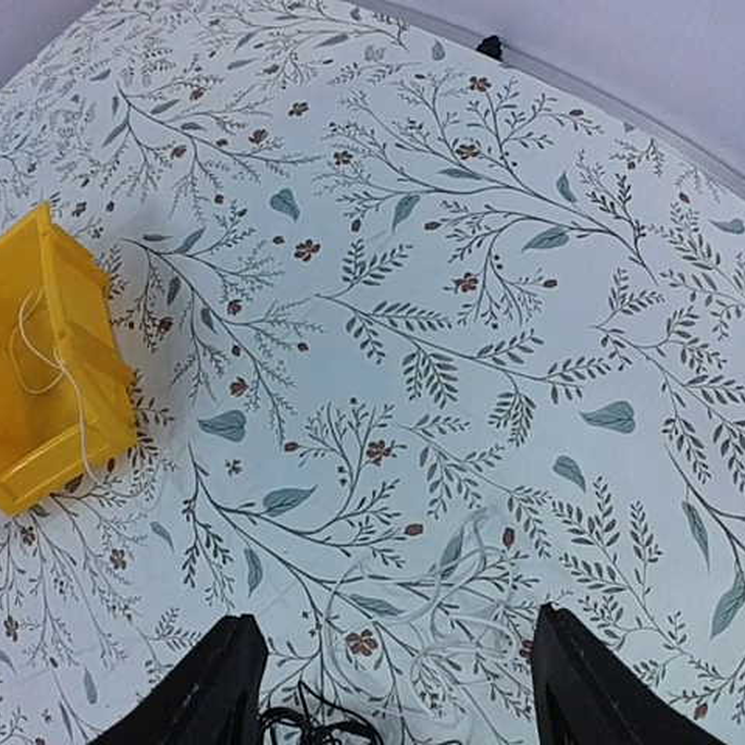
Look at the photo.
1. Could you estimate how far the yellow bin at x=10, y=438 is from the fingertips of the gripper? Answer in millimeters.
342
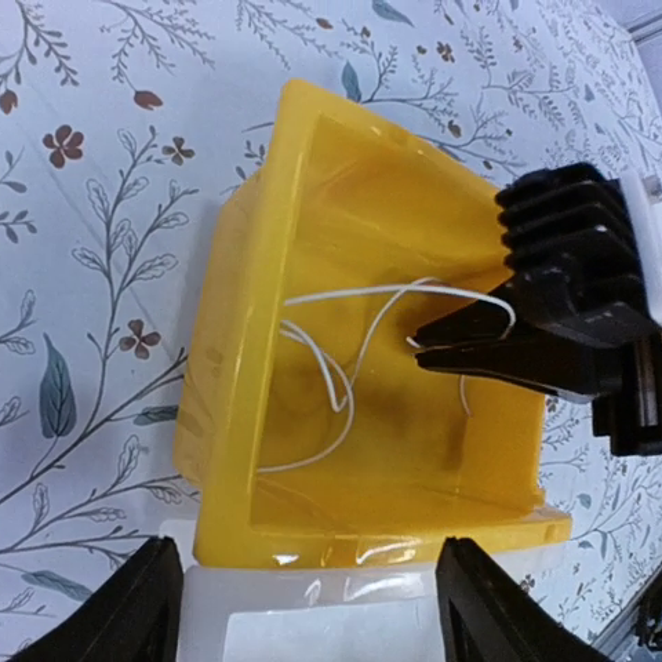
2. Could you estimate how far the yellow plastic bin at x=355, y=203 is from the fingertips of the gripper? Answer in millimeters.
126
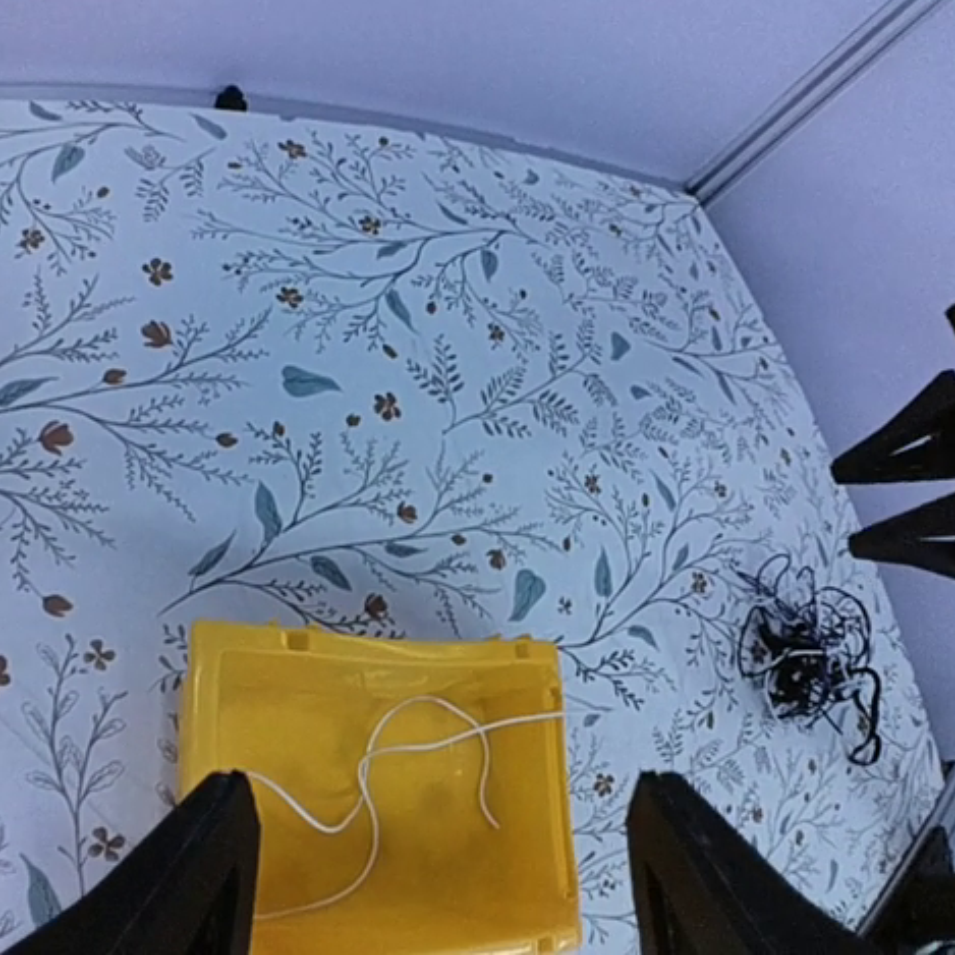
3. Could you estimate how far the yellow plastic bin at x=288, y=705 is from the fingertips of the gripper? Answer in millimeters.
199
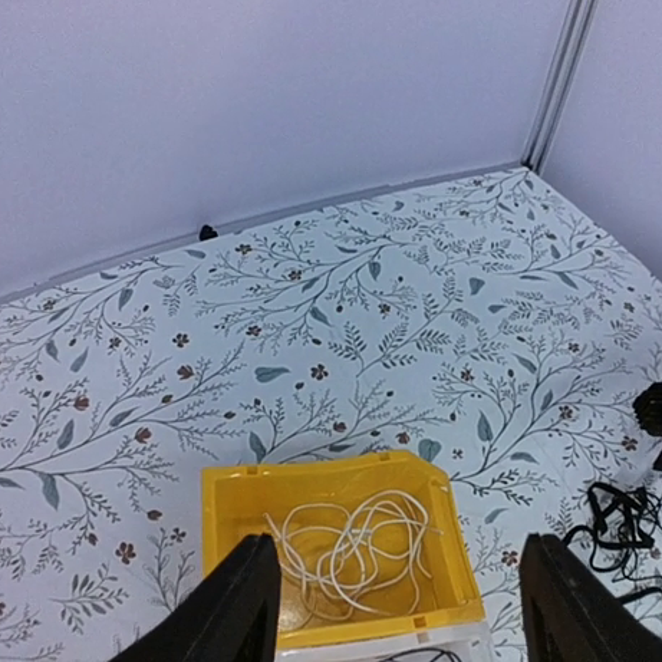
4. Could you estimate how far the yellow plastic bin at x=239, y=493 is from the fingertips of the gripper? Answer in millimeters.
238
